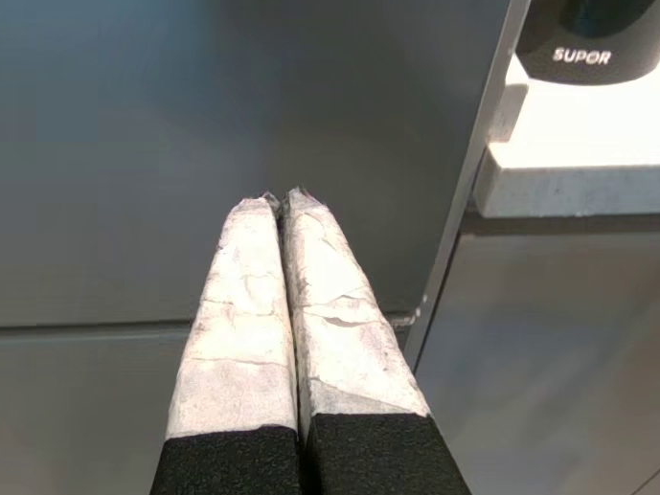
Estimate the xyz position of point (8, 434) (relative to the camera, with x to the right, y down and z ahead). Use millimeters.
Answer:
(-223, 131, 402)

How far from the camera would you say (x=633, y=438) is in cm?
71.1

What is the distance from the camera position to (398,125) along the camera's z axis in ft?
0.864

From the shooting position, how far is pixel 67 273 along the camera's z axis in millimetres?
299

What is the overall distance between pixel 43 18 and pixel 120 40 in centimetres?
2.7

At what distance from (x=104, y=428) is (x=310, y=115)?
0.280 m

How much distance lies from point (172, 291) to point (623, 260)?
12.97 inches

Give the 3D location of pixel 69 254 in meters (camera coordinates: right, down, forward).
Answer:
(-0.127, 0.003, 0.290)

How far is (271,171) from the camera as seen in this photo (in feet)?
0.884

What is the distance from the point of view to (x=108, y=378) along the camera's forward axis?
0.366 metres

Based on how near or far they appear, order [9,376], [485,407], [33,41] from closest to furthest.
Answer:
[33,41]
[9,376]
[485,407]

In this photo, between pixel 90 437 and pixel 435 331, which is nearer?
pixel 90 437

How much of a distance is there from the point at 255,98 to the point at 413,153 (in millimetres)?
74

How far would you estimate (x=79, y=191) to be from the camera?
26.3 cm

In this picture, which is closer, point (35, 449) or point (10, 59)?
point (10, 59)

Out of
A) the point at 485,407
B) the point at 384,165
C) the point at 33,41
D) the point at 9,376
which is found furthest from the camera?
the point at 485,407

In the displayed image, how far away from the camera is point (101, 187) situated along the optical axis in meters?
0.263

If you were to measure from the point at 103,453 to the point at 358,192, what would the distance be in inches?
11.48

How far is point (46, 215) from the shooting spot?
10.65 inches

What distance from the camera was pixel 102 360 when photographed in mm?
352

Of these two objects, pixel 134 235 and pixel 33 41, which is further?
pixel 134 235

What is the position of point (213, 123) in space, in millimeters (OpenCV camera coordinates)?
(-47, -50, 247)

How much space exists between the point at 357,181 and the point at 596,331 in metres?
0.347
